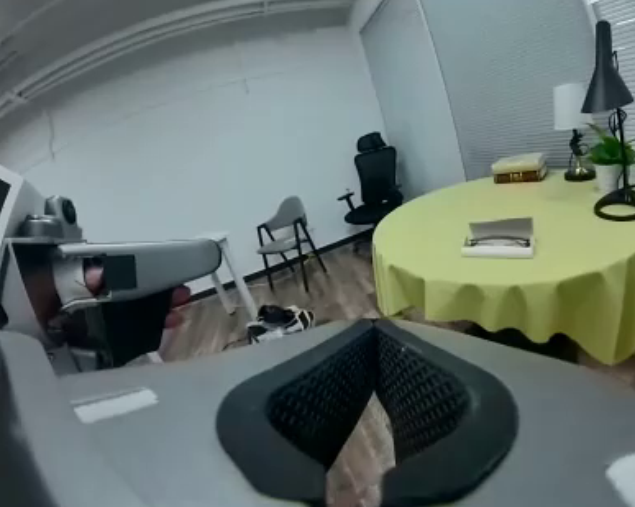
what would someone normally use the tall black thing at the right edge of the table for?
lighting up the table
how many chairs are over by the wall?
there are two chairs by the wall.
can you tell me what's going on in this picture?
a gripper with black textured fingers is in front of a room with a round table in a yellow-green cloth, holding lamps, books, a plant and an open case with glasses, while two chairs stand by the white wall and a hand holds a device on the left.
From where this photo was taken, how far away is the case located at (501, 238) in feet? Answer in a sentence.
The picture puts the case located at (501, 238) at a depth of 1.6 feet.
